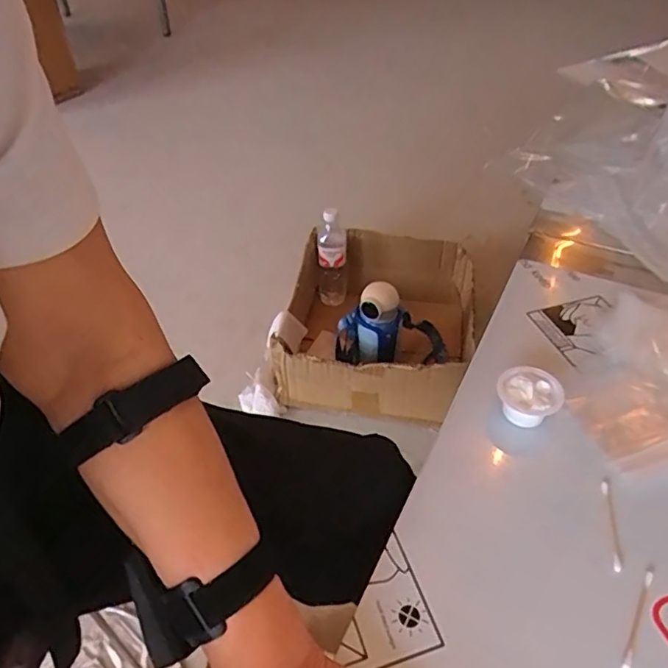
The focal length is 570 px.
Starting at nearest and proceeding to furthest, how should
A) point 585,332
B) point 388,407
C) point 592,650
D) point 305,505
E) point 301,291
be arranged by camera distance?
point 592,650 → point 305,505 → point 585,332 → point 388,407 → point 301,291

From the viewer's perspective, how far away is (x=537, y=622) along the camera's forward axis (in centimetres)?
36.9

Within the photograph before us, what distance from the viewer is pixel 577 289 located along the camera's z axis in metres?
0.619

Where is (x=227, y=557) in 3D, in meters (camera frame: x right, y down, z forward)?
(-0.059, 0.124, 0.314)

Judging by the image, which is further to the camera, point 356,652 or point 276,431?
point 276,431

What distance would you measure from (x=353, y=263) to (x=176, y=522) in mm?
982

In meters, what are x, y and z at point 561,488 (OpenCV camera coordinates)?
(0.178, 0.120, 0.442)

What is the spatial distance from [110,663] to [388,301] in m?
0.674

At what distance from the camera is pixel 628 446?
1.498ft

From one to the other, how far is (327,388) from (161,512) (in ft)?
2.281

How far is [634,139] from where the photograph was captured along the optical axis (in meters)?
0.793

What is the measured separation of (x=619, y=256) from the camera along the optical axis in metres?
0.652

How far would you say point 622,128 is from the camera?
82.0cm

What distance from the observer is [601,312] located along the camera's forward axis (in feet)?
1.878

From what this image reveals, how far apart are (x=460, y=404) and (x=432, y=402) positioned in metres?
0.472

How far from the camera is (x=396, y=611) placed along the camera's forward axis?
0.376m

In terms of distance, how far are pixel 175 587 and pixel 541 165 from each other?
0.697 m

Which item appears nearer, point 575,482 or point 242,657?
point 242,657

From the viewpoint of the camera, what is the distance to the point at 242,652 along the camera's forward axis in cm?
30.5

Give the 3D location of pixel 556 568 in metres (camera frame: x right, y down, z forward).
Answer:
(0.156, 0.164, 0.397)

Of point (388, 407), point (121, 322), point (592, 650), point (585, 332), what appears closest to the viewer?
point (121, 322)

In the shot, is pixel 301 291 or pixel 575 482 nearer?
pixel 575 482

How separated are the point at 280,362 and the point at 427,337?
329mm
